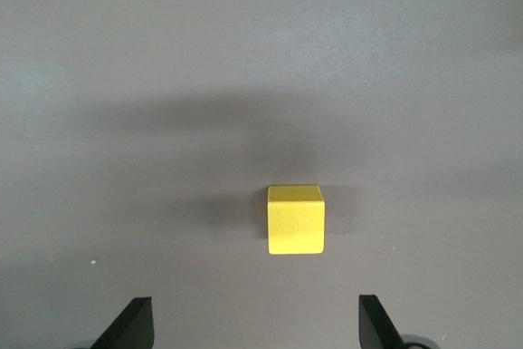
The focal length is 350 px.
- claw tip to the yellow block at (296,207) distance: 15.1 centimeters.
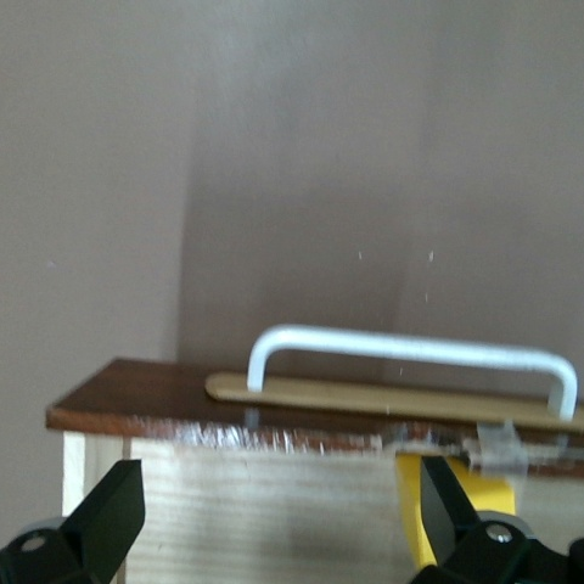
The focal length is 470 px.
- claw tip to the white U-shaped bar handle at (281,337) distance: 7.0 centimeters.
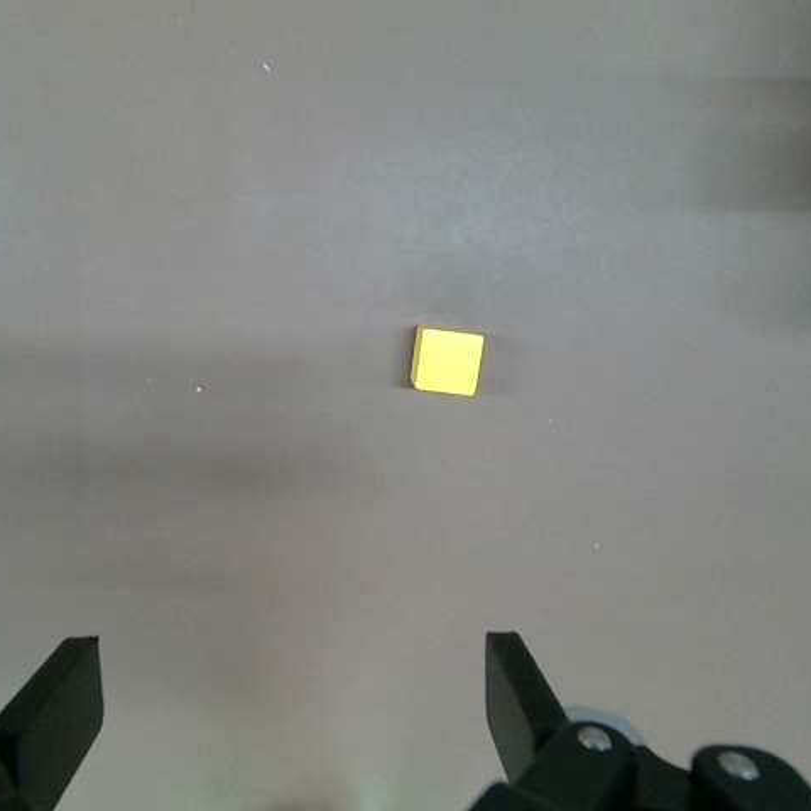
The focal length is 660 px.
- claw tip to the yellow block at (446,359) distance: 39.3 centimeters.
